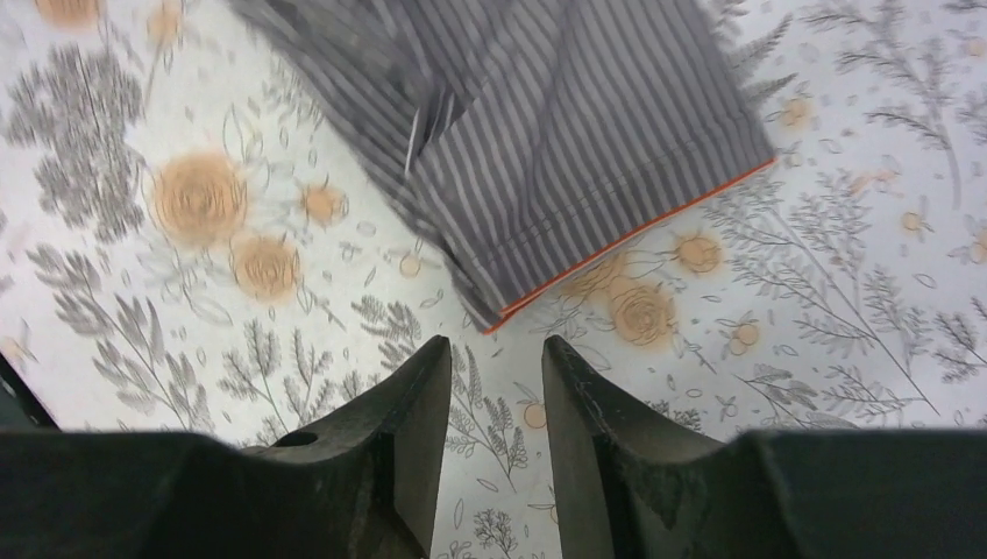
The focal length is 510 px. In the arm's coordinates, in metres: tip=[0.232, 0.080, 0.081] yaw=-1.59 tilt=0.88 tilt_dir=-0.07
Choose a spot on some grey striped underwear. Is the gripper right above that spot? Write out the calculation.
Grey striped underwear: pixel (542, 119)
Going straight down, the gripper lands at: (487, 328)
Offset right in the image ≈ 0.026 m
Offset up in the image ≈ 0.095 m
Image right, in the arm's axes = (cos(yaw), sin(yaw)) = (cos(-1.59), sin(-1.59)) = (-0.019, -1.000)
Image up, in the arm's axes = (-sin(yaw), cos(yaw)) = (1.000, -0.019)
Move = offset right × image right + offset up × image up = 0.026 × (-0.019, -1.000) + 0.095 × (1.000, -0.019) = (0.095, -0.028) m
Target = tip + move = (0.232, 0.080) + (0.095, -0.028) = (0.327, 0.052) m
Length of the move = √(0.095² + (-0.028)²) = 0.099 m
Lined up (within 0.02 m)? 0.099 ≥ 0.02, so no
